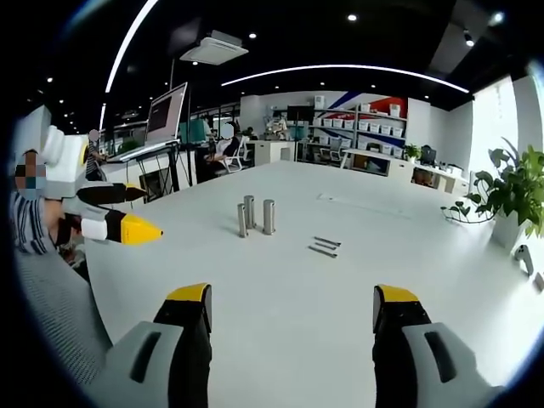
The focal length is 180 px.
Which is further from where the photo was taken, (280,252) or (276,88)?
(276,88)

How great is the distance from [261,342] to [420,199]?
766mm

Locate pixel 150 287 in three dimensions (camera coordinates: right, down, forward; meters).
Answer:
(-0.188, 0.114, 0.184)

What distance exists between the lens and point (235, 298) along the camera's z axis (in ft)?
0.645

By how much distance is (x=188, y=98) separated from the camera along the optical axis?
4.742ft

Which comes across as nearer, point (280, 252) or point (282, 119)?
point (280, 252)

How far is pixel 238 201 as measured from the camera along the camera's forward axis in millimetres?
493

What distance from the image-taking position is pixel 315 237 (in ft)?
1.103

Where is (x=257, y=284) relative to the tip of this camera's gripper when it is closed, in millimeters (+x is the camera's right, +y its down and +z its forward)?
(-38, 41, 98)

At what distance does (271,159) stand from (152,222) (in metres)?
3.318

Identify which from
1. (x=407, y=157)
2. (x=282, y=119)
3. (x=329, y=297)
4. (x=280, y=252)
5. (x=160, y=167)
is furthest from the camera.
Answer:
(x=282, y=119)

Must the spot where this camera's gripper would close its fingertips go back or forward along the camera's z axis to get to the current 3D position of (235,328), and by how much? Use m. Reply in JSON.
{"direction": "forward", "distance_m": 0.031}

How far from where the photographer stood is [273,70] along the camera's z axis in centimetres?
362.4

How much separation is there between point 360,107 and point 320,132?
1.495 metres

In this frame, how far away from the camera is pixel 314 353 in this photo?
5.20 inches

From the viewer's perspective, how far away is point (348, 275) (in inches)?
9.40

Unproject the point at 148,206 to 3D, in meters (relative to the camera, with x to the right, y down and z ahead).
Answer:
(-0.407, -0.002, 0.431)

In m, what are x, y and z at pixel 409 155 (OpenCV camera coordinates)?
(2.264, -0.945, 2.547)

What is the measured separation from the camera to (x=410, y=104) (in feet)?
11.818

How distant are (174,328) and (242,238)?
25.0 cm

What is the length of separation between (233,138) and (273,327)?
270.8cm

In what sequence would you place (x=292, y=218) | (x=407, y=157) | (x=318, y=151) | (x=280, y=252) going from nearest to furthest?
(x=280, y=252) < (x=292, y=218) < (x=407, y=157) < (x=318, y=151)

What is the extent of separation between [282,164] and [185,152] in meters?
1.420

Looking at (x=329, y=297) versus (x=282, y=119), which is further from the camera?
(x=282, y=119)

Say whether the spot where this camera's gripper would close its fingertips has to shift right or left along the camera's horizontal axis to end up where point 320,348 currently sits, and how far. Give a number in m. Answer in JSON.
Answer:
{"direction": "right", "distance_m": 0.034}

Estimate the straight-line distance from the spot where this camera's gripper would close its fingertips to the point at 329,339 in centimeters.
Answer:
9.1

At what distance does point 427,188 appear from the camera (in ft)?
2.645
